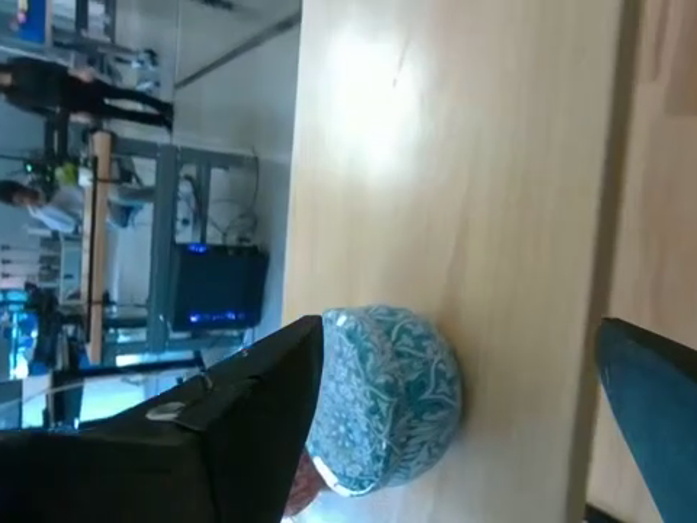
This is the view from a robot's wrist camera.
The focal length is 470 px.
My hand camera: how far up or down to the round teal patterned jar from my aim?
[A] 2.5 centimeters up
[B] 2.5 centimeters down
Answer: B
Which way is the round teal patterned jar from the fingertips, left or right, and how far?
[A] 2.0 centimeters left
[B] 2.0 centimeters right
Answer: A
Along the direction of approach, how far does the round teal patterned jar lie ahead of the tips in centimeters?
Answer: 1.7 centimeters
